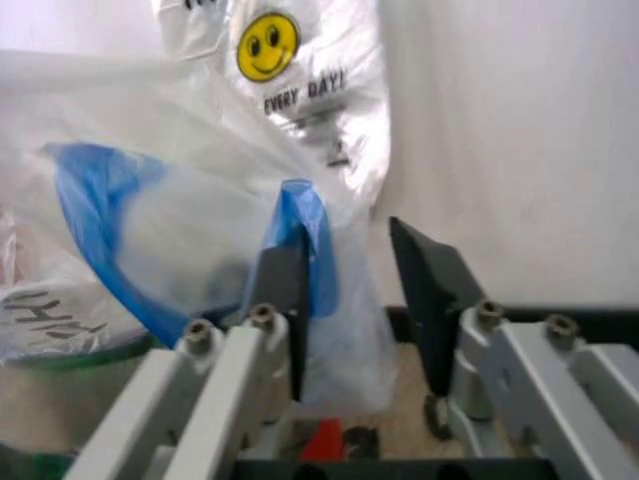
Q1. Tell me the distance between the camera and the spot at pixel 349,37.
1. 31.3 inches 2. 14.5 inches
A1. 2

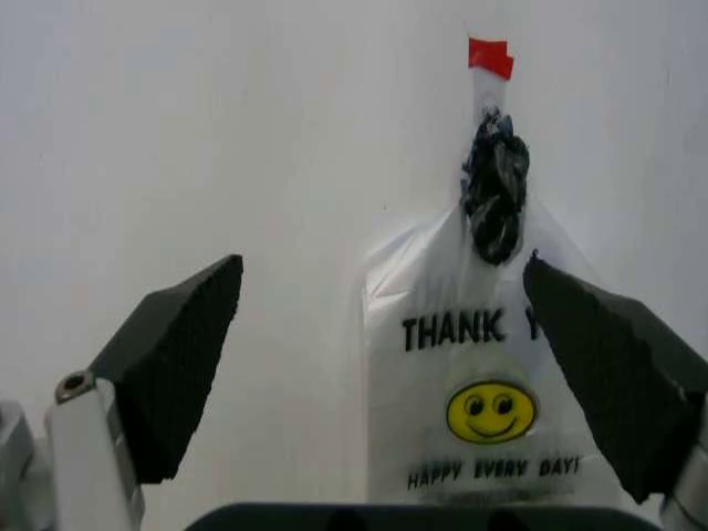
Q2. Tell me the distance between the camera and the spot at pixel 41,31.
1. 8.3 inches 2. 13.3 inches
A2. 2

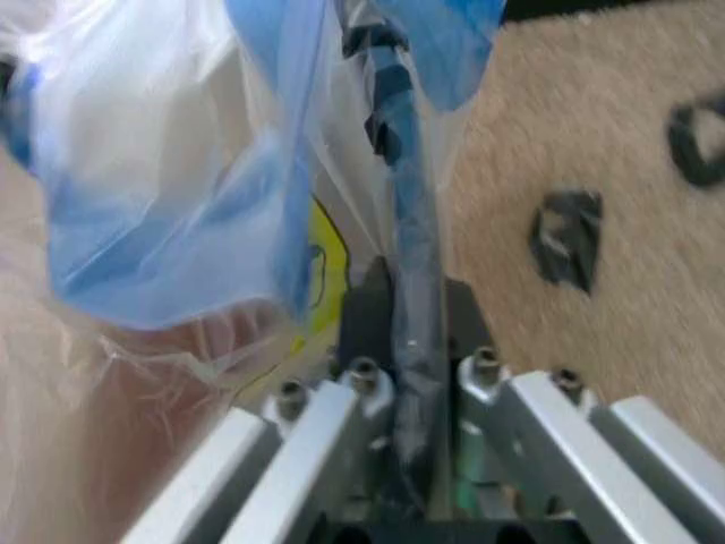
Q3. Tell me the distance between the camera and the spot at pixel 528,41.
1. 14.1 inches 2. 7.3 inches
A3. 1

